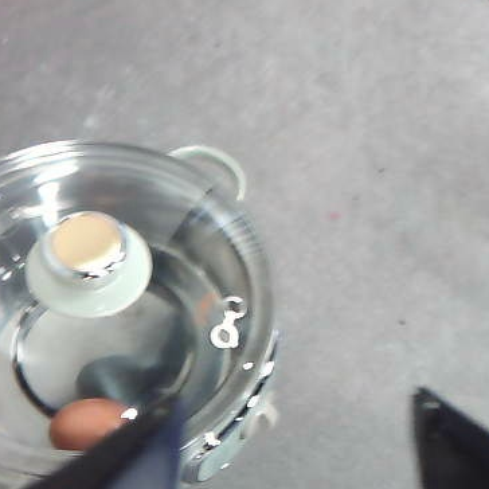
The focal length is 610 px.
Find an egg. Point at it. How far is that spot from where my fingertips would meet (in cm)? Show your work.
Where the fingertips would meet: at (296, 410), depth ≈ 13.3 cm
Egg: at (82, 421), depth ≈ 42.0 cm
Ahead = object depth − fingertip depth = 42.0 − 13.3 = 28.7 cm
Right of the fingertips ≈ -14.7 cm
Down from the fingertips ≈ 6.5 cm
Distance = √(ahead² + right² + down²) = √(28.7² + (-14.7)² + 6.5²) = 32.9 cm
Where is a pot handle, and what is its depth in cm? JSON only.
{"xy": [187, 152], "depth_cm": 49.0}
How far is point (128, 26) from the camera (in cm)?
70.9
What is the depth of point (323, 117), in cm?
70.1
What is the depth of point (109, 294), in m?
0.360
